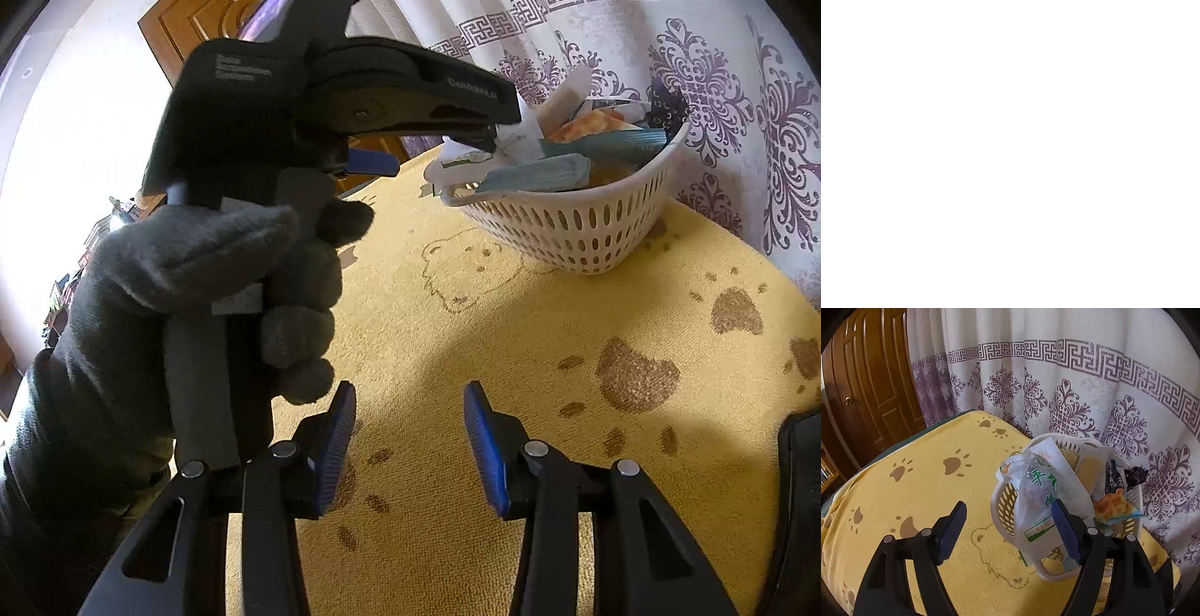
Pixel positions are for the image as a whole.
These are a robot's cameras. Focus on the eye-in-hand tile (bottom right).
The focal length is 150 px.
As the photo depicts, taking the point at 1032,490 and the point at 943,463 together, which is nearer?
the point at 1032,490

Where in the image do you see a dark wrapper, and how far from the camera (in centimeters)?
(1133, 474), 12.7 centimeters

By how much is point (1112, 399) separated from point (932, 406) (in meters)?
0.86

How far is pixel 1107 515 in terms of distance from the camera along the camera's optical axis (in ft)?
0.34

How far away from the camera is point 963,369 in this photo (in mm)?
438

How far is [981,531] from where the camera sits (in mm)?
178

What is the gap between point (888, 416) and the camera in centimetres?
79.9

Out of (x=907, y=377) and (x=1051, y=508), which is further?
(x=907, y=377)

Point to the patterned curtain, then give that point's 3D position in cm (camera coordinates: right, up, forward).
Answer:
(1058, 386), at (8.5, 13.4, 21.6)

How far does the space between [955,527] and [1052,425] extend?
0.25m

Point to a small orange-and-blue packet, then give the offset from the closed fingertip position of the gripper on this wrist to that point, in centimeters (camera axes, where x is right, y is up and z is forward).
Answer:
[1114,507], offset (9.9, -0.6, -2.5)

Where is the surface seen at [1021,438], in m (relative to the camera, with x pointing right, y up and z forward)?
(0.025, 0.056, 0.309)

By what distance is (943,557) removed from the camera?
6.2 cm

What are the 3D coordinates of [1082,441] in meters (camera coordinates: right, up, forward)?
(0.106, 0.033, 0.190)

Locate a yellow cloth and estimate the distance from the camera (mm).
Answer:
(915, 479), 237 mm

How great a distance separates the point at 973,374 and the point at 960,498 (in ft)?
1.60

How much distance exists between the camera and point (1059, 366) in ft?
0.62

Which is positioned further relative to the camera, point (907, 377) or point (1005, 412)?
point (907, 377)

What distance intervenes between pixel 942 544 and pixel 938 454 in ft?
0.82

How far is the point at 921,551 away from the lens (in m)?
0.05

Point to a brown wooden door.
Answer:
(868, 367)

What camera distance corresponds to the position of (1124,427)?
21.1cm
